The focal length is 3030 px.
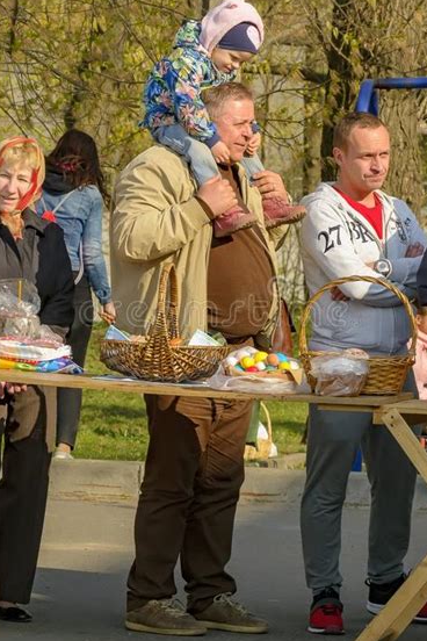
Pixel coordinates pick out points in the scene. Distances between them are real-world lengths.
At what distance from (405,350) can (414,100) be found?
1034 cm

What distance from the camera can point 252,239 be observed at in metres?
11.4

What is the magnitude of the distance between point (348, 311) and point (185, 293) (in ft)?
2.37

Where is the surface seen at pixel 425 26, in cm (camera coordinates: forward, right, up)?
(2258, 158, 219)

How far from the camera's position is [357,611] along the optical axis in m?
12.2

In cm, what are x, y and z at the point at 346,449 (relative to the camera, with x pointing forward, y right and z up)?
(1122, 49, -48)

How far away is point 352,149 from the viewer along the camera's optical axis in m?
11.6

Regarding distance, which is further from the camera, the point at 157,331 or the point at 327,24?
the point at 327,24

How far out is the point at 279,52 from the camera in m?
25.3

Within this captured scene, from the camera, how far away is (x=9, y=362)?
10.8 metres

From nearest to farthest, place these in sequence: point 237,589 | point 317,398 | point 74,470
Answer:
point 317,398 < point 237,589 < point 74,470

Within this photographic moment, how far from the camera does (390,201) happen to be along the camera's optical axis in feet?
39.2

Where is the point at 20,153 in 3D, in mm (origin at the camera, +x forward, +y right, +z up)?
(11548, -736, 634)

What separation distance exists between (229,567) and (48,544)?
3.90ft

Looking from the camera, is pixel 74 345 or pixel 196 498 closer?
pixel 196 498

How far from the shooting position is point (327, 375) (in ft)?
33.4

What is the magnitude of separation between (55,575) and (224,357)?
9.08ft

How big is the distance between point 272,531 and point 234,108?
456 cm

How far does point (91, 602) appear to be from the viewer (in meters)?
12.4

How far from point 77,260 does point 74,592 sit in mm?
5671

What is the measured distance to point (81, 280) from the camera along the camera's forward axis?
1830cm

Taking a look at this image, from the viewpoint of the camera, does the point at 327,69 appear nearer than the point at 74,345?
No

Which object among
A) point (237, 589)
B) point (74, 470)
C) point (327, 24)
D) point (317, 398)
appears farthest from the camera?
point (327, 24)
